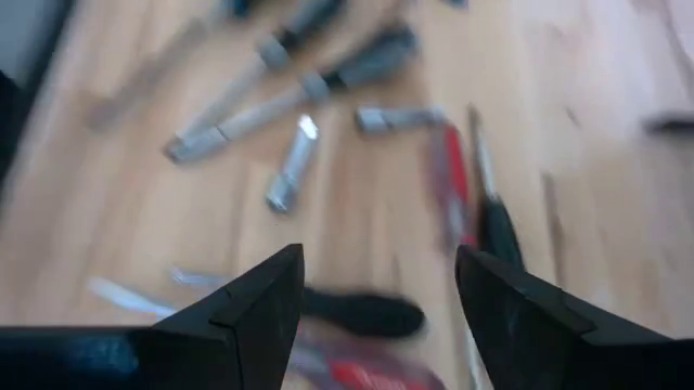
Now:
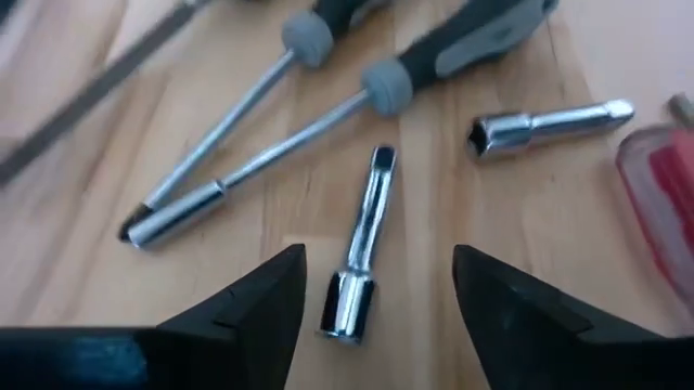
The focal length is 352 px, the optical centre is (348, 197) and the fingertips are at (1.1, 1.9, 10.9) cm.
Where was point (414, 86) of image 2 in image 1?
[330, 88]
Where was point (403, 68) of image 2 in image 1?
[323, 80]
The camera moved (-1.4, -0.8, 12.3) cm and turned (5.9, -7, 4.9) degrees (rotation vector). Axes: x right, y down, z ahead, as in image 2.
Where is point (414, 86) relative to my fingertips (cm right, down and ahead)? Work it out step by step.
In image 1: (330, 88)
Lens distortion: small
With the camera's turn undone = (330, 88) rotated by (-5.9, 7, -4.9) degrees = (365, 127)
Shift in x = 365 - 414 = -49 px
Pixels from centre = 365 - 348 = 17 px
Depth = (focal length · move right - pixels from centre · move ahead) / shift = (352 · (-1.4) - 17 · 12.3) / (-49) = (-492.8 - 209.1) / (-49) = -701.9 / (-49) = 14.3 cm
Right of the camera = (x - centre x) · depth / focal length = (414 - 348) · 14.3 / 352 = 2.7 cm
Down from the camera = (y - centre y) · depth / focal length = (86 - 197) · 14.3 / 352 = -4.5 cm
Offset = (right, down, depth) - fingertips = (2.7, -4.5, 14.3) - (1.1, 1.9, 10.9) = (1.6, -6.4, 3.4) cm
Between the fingers? no
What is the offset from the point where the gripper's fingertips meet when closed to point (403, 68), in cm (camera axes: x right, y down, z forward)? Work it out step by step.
In image 1: (323, 80)
Lens distortion: small
With the camera's turn undone = (323, 80) rotated by (-5.9, 7, -4.9) degrees = (358, 120)
Shift in y = 120 - 68 = 52 px
Pixels from centre = 120 - 197 = -77 px
Depth = (focal length · move down - pixels from centre · move ahead) / shift = (352 · (-0.8) - (-77) · 12.3) / 52 = (-281.6 - (-947.1)) / 52 = 665.5 / 52 = 12.8 cm
Right of the camera = (x - centre x) · depth / focal length = (403 - 348) · 12.8 / 352 = 2.0 cm
Down from the camera = (y - centre y) · depth / focal length = (68 - 197) · 12.8 / 352 = -4.7 cm
Offset = (right, down, depth) - fingertips = (2.0, -4.7, 12.8) - (1.1, 1.9, 10.9) = (0.9, -6.6, 1.9) cm
Between the fingers? no
